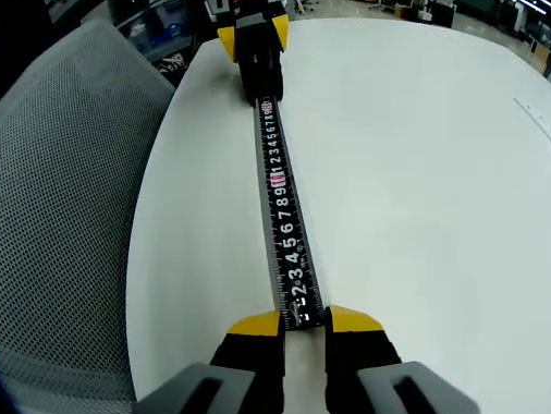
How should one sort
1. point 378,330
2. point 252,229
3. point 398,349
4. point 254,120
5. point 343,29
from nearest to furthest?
point 378,330 → point 398,349 → point 252,229 → point 254,120 → point 343,29

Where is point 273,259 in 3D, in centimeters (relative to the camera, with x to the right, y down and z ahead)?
(-0.1, 3.2, 13.9)

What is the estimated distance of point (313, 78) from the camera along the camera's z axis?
0.263m

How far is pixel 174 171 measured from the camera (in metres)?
0.213

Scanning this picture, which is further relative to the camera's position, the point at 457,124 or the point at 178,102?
the point at 178,102

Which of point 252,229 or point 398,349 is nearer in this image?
point 398,349

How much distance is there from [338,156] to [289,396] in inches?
7.18

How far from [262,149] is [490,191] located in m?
0.212

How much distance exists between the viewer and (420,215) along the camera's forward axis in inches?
5.69

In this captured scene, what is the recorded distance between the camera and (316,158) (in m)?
0.189

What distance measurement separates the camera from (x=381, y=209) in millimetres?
153

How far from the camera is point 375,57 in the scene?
0.289 meters

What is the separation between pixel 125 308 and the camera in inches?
5.83

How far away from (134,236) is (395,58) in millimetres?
434

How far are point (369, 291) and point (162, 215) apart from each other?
0.174 metres

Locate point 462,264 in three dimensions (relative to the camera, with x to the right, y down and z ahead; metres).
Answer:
(0.129, 0.042, 0.118)

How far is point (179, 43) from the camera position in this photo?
2.644 feet

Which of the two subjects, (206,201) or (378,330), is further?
(206,201)

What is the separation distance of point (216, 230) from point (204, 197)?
3.5 centimetres

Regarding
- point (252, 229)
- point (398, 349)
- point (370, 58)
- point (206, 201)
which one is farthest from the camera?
point (370, 58)

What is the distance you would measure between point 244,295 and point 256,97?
20.3 cm

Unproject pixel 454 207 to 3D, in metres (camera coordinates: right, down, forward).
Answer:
(0.139, 0.001, 0.141)

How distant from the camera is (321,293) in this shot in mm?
132
